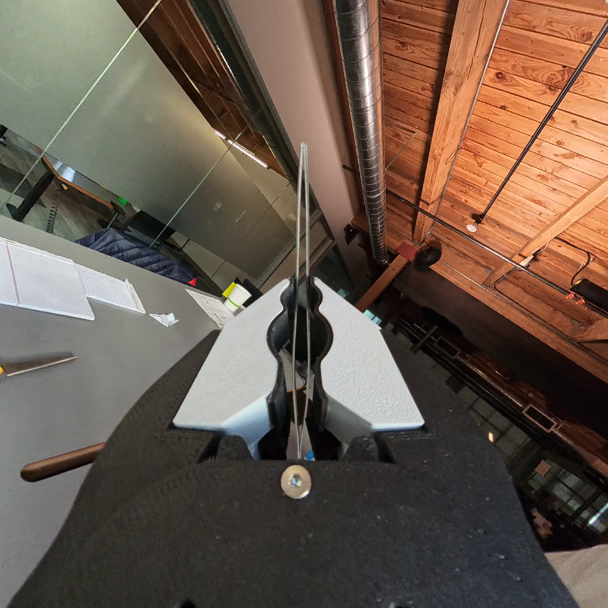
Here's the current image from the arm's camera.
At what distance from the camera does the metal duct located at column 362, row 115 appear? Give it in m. 1.95 m.
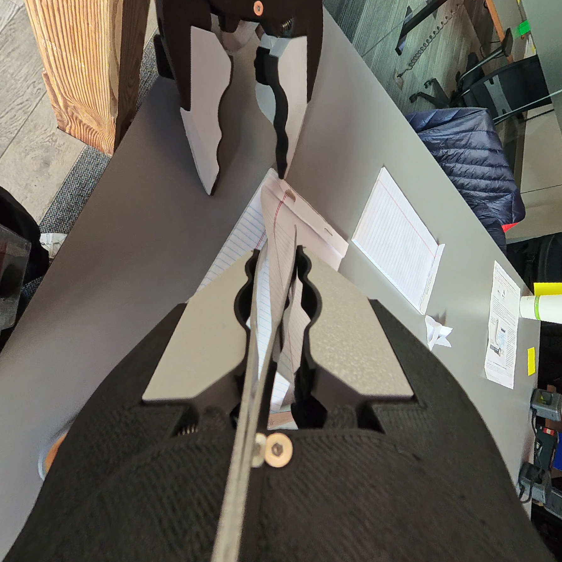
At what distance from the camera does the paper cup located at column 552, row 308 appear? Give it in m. 0.68 m.
